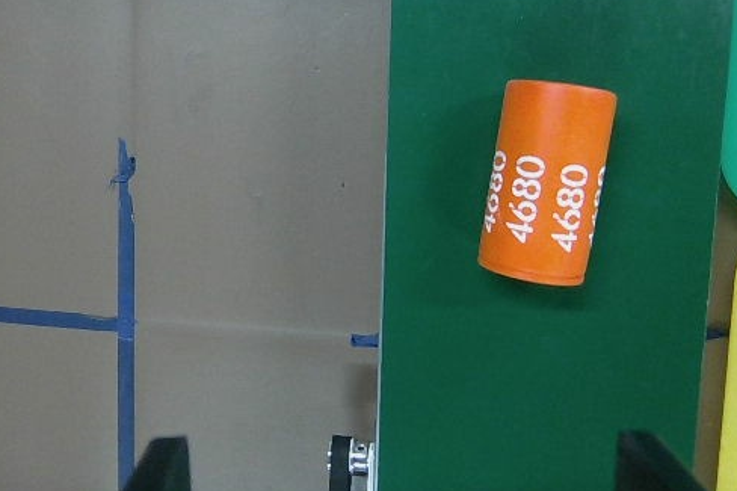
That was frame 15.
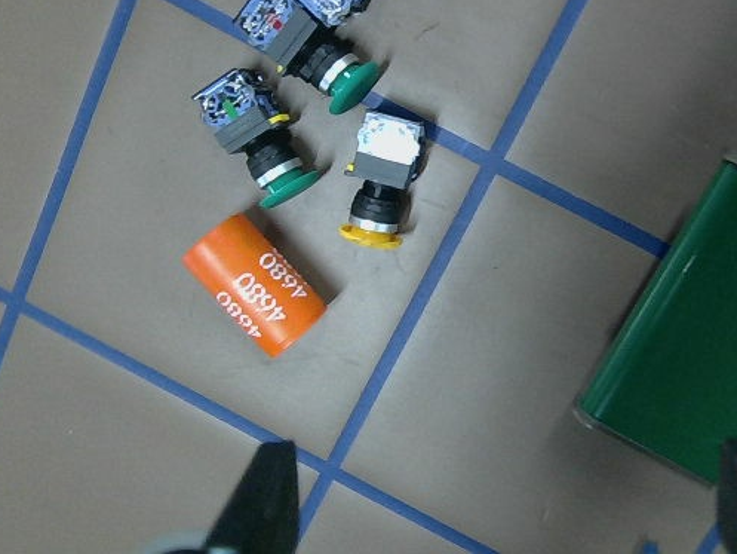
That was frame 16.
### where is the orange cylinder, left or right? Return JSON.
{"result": "left"}

